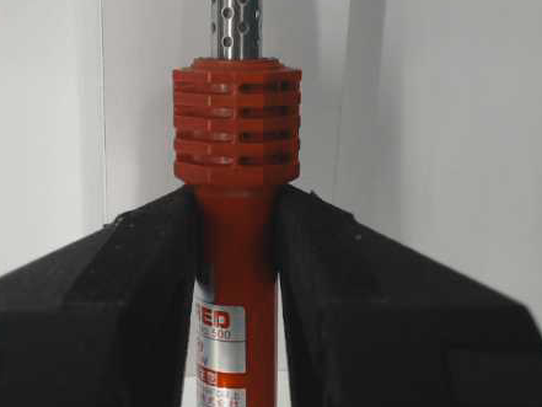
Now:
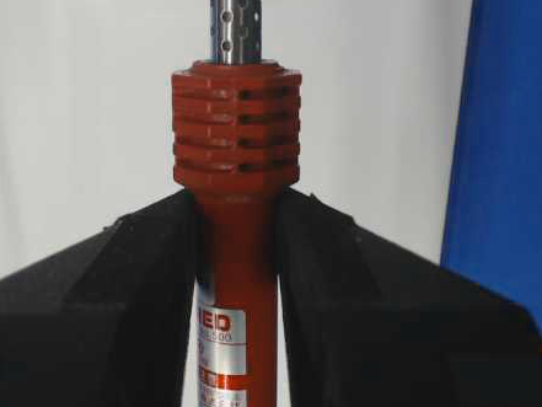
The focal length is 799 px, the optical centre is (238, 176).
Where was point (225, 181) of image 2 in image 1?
moved
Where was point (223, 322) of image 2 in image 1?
moved
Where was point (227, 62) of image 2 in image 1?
moved
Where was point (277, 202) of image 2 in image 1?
on the gripper
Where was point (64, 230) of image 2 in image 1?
out of view
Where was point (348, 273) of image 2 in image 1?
on the gripper
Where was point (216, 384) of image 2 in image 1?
moved
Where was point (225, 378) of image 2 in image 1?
moved
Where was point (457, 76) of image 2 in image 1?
out of view
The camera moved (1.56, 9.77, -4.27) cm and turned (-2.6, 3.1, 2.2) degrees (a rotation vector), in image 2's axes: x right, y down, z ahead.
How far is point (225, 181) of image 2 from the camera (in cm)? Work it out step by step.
Match in image 1: it moved, so can't triangulate
Depth by eye ~ 14.7 cm
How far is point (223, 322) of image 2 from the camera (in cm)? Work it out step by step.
Match in image 1: it moved, so can't triangulate
Depth by eye ~ 15.4 cm
